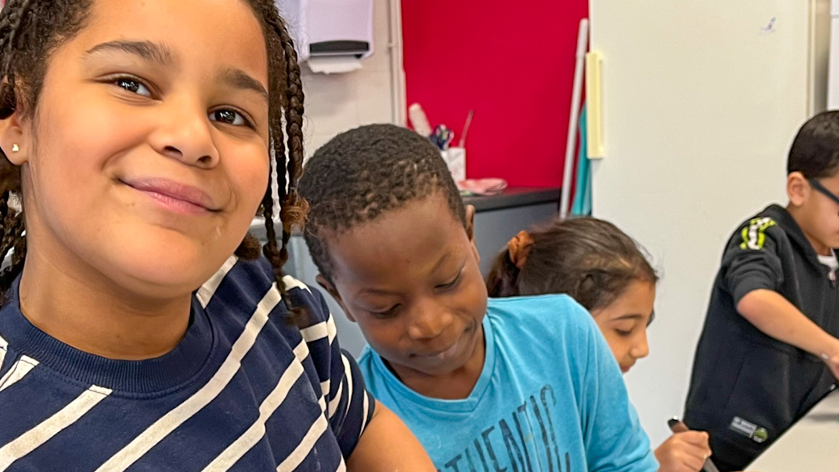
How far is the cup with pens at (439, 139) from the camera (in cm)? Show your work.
Endpoints: (411, 104), (463, 181)
Physical span ~ 33.8 cm
Apparent span = sqrt((463 - 411)**2 + (181 - 104)**2) = 93 px
Focal length ~ 1200 px
Distance from the camera = focal length * physical span / apparent span = 1200 * 33.8 / 93 = 436.1 cm
